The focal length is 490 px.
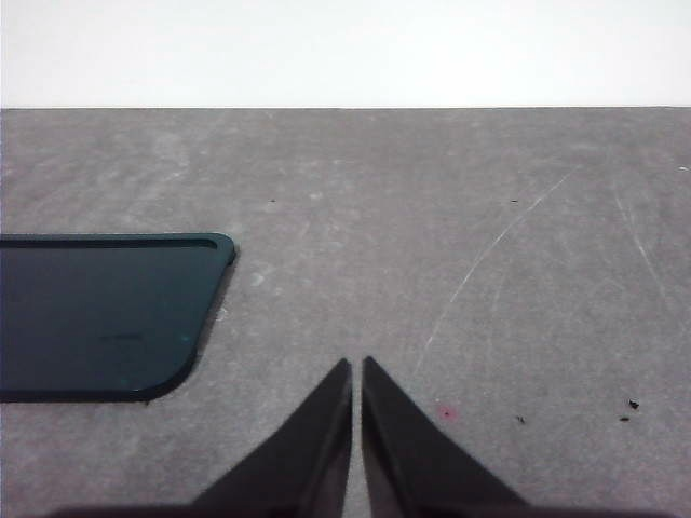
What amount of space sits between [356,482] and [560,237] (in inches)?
10.56

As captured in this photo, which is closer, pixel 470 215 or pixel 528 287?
pixel 528 287

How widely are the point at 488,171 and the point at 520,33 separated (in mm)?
237

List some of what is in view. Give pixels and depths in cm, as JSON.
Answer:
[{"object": "plate", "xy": [98, 313], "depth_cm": 31.5}]

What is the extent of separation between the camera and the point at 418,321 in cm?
31.2

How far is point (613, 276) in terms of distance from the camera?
350 millimetres

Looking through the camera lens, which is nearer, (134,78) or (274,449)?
(274,449)

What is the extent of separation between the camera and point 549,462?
0.749 ft

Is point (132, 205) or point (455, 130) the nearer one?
point (132, 205)

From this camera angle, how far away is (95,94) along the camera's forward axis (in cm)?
67.8

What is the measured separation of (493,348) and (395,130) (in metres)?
0.387

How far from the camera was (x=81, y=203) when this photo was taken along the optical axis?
450 mm

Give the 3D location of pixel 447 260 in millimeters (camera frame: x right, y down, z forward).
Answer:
(71, 2, 369)

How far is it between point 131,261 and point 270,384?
0.552 feet

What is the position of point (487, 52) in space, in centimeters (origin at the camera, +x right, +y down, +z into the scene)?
(17.2, -26.6, 63.3)

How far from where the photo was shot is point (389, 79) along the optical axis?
655 mm

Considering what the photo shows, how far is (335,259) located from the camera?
371 millimetres

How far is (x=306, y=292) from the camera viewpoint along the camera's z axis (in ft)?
1.103
